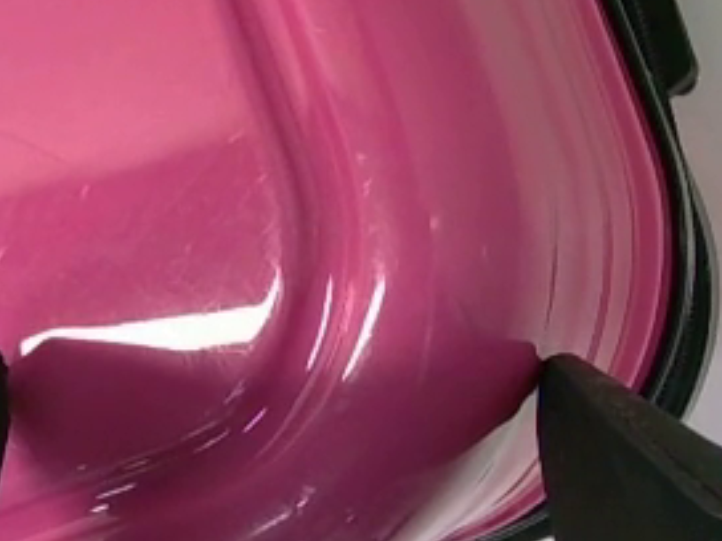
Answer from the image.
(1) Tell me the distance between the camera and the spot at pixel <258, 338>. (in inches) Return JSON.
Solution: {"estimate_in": 5.0}
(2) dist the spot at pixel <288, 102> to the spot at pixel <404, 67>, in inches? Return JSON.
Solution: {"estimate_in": 0.6}
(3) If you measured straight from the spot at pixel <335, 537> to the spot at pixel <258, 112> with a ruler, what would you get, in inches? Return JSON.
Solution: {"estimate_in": 2.1}
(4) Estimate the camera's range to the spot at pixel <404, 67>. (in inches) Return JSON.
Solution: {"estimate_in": 4.9}
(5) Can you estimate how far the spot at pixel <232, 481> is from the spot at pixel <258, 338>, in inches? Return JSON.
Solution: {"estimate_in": 0.7}
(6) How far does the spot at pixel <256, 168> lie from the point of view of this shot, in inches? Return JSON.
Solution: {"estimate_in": 5.1}
